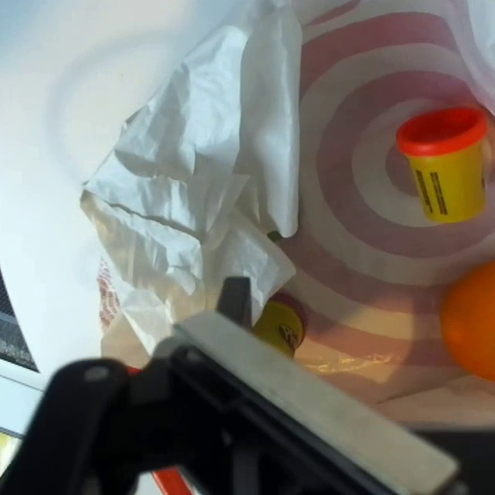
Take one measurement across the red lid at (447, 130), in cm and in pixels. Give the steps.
Physical size ~ 5.0 cm
Opposite edges: (396, 140), (486, 124)
Apparent size = sqrt((486 - 396)**2 + (140 - 124)**2) = 91 px
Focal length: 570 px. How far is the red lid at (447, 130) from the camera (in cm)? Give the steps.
Distance from the camera = focal length * physical size / apparent size = 570 * 5.0 / 91 = 31.3 cm
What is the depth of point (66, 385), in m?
0.098
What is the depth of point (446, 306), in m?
0.373
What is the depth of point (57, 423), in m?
0.089
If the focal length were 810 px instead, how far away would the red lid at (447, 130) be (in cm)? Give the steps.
Distance from the camera = focal length * physical size / apparent size = 810 * 5.0 / 91 = 44.5 cm
